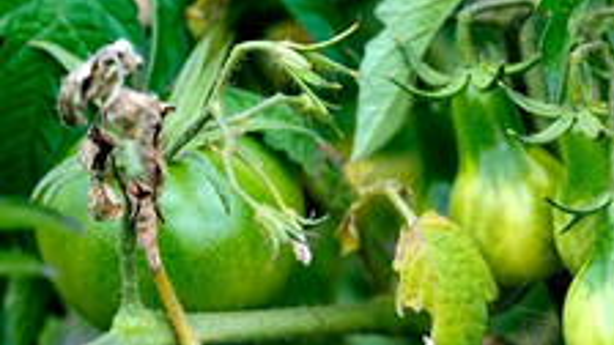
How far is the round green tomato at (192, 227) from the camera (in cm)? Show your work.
Edges: (35, 235), (305, 208)
True size ≈ 6.6 cm
Apparent size = √((305 − 35)² + (235 − 208)²) = 271 px
Focal length ≈ 3790 px
Distance = focal length × true size ÷ apparent size = 3790 × 6.6 ÷ 271 = 92.3 cm
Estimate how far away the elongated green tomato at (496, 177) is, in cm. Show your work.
Edges: (499, 94), (499, 283)
True size ≈ 4.6 cm
Apparent size = 283 − 94 = 189 px
Distance = focal length × true size ÷ apparent size = 3790 × 4.6 ÷ 189 = 92.2 cm
